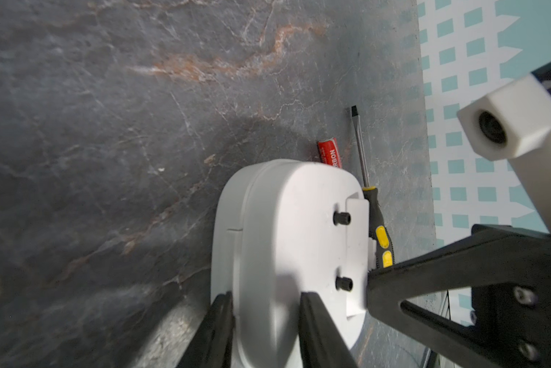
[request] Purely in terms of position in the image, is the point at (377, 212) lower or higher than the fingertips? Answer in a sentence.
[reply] In the image, the point at (377, 212) appears higher than the fingertips.
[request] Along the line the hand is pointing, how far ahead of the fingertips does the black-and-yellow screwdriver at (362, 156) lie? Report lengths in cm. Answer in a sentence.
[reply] In the gripper's forward direction, the gap from the tips to the black-and-yellow screwdriver at (362, 156) measures 15.3 cm.
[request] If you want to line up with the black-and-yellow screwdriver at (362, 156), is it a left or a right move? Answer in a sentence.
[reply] With the gripper as reference, the black-and-yellow screwdriver at (362, 156) sits to the right.
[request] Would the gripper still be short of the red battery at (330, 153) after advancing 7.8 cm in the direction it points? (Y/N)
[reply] Y.
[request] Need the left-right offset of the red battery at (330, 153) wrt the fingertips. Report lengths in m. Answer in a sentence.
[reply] The lateral offset of the red battery at (330, 153) from the gripper fingertips is 0.051 m to the right.
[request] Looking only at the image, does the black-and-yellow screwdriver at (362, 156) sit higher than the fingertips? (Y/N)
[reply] Y.
